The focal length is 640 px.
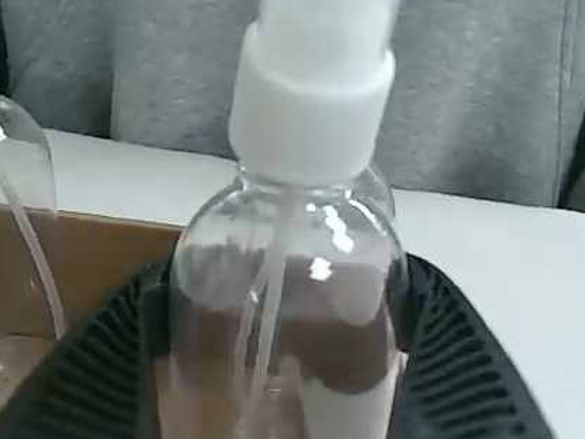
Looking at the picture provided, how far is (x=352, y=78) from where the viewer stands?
9.5cm

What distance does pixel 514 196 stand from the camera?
1.337 feet

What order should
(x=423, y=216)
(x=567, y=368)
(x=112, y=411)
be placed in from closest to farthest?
(x=112, y=411) < (x=567, y=368) < (x=423, y=216)

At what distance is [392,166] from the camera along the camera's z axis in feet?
1.319

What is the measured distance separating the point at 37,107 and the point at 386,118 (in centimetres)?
24.3

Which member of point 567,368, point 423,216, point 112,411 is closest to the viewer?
point 112,411

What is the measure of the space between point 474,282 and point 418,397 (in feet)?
0.820

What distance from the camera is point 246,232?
115mm

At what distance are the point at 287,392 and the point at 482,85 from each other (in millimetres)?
295

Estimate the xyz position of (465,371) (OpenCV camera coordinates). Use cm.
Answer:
(2.7, 2.4, 10.1)

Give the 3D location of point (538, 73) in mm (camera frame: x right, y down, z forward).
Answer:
(142, -85, 368)

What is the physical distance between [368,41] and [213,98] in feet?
1.061

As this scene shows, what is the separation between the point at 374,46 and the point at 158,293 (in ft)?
0.215

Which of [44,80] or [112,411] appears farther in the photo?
[44,80]

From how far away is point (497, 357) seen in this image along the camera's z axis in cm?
10.3

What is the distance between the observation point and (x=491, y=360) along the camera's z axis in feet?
0.336

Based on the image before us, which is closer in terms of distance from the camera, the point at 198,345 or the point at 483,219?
the point at 198,345

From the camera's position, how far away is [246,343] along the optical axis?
12.0 cm

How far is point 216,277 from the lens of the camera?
4.68 inches

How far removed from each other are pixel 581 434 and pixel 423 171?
19.5 centimetres

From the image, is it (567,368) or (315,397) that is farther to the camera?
(567,368)

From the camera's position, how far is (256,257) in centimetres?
11.5

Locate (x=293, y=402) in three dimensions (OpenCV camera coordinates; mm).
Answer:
(0, 35, 125)
